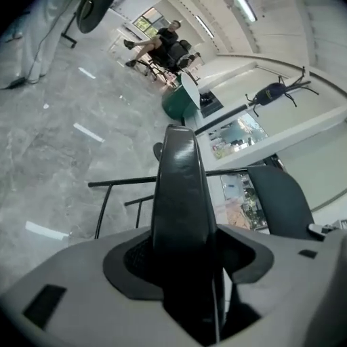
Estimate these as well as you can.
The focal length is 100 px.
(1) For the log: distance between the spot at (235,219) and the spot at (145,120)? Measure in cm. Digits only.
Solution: 146.7
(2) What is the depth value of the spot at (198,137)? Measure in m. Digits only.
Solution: 1.530
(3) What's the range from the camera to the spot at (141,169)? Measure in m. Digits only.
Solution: 0.892
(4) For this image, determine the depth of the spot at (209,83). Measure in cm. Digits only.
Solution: 216.6
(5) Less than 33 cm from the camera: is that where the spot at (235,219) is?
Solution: no
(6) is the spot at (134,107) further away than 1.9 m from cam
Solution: no
